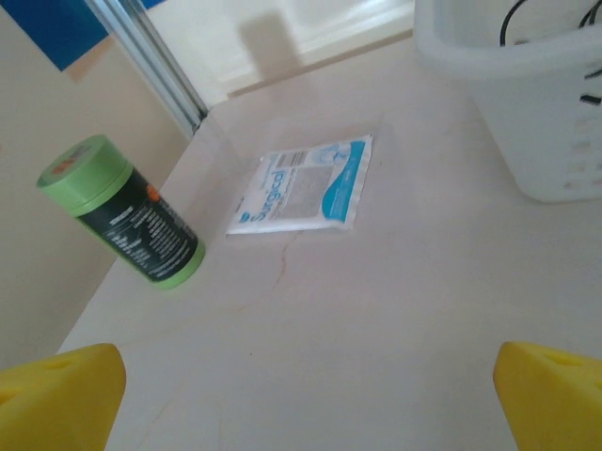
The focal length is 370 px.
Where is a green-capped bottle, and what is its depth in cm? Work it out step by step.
Pixel: (122, 211)
Edge pixels: (62, 154), (197, 267)
Size in pixels = sqrt((197 - 62)^2 + (267 - 154)^2) = 176 px
True size ≈ 11.4 cm
Depth = focal length * true size / size in pixels = 370 * 11.4 / 176 = 24.0 cm
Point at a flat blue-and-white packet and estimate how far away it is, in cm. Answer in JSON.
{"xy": [303, 186], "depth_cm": 27.9}
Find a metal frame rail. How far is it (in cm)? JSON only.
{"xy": [150, 56], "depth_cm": 48.6}
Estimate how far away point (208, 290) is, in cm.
25.4
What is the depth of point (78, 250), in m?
0.38
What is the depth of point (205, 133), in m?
0.45
